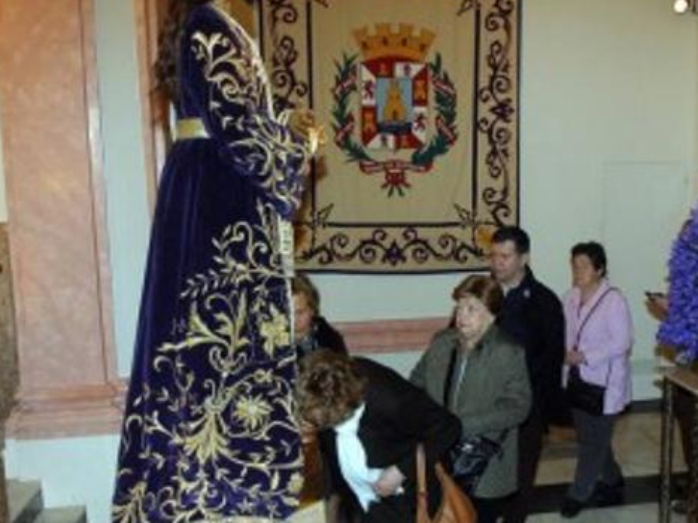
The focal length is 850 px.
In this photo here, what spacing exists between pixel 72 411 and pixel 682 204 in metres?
4.98

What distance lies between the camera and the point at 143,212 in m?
4.51

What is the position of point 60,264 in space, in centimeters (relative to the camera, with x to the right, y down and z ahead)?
(-146, 2, 441)

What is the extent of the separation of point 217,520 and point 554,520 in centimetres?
285

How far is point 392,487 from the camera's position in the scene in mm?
2842

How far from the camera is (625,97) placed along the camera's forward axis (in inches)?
265

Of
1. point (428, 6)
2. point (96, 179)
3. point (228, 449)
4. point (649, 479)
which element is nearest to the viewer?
point (228, 449)

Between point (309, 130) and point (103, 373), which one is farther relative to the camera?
point (103, 373)

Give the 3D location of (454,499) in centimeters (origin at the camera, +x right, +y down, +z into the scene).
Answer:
(38, 85, 298)

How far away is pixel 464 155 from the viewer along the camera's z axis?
6.51m

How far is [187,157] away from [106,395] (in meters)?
2.37

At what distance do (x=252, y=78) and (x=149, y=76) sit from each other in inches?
84.2

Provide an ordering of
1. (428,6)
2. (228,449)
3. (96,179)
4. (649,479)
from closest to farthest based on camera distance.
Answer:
(228,449)
(96,179)
(649,479)
(428,6)

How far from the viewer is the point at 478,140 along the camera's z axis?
651 cm

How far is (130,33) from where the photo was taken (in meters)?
4.41

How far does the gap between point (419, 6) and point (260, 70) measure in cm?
410

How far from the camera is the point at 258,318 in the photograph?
96.5 inches

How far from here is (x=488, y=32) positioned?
21.1 ft

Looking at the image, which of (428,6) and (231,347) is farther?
(428,6)

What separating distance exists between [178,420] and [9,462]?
2391 millimetres

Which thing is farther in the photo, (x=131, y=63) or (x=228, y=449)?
(x=131, y=63)

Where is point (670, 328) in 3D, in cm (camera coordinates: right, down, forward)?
(154, 32, 396)

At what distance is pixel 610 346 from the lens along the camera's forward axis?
14.8 ft
